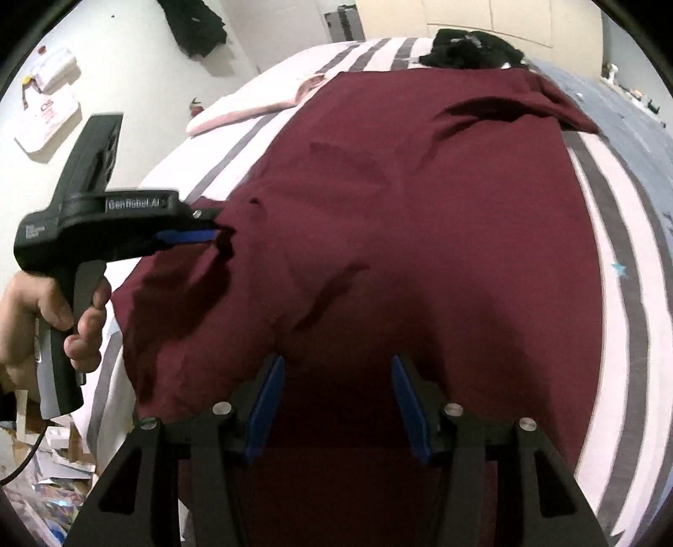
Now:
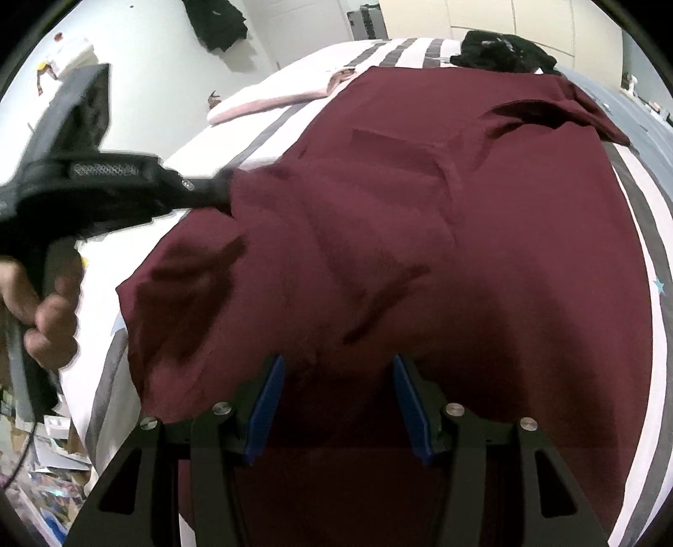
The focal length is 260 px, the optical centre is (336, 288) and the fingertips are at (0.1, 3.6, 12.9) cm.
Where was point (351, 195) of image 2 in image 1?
[305, 204]
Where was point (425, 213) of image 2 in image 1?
[368, 216]
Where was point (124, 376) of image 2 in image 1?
[120, 376]
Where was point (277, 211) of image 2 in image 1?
[245, 222]
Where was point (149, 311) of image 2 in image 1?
[141, 315]
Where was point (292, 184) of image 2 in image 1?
[255, 198]
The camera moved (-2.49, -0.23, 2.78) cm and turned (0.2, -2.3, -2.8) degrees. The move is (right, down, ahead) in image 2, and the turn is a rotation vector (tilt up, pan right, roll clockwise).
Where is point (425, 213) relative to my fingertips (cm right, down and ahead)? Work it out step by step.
Match in image 1: (368, 216)
Lens distortion: too large to triangulate
Depth ~ 15.5 cm
Right of the camera ~ 5.7 cm
Down from the camera ~ -4.8 cm
From the fingertips = (right, down, depth) - fingertips = (5.7, -4.8, 15.5) - (0.1, 3.6, 12.9) = (5.6, -8.4, 2.6) cm
Would the fingertips close on that exact spot? no
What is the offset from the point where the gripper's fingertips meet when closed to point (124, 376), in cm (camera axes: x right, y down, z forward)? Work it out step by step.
Match in image 1: (120, 376)
Lens distortion: too large to triangulate
Depth ~ 17.0 cm
Right of the camera ~ -19.6 cm
Down from the camera ~ 8.2 cm
From the fingertips = (right, down, depth) - fingertips = (-19.6, 8.2, 17.0) - (0.1, 3.6, 12.9) = (-19.7, 4.6, 4.1) cm
Would the fingertips close on that exact spot? no
